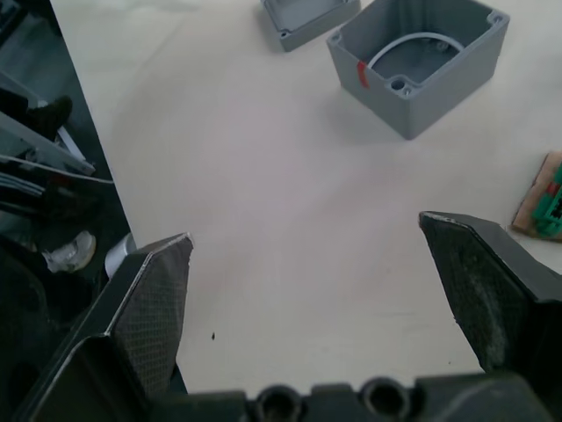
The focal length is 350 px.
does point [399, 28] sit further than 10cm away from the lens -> yes
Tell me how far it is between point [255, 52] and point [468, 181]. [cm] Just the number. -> 19.5
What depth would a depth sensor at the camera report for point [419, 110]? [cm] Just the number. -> 19.5
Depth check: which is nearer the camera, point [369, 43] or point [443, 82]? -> point [443, 82]
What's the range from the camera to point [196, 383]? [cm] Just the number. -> 19.7
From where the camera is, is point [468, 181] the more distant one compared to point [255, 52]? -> no
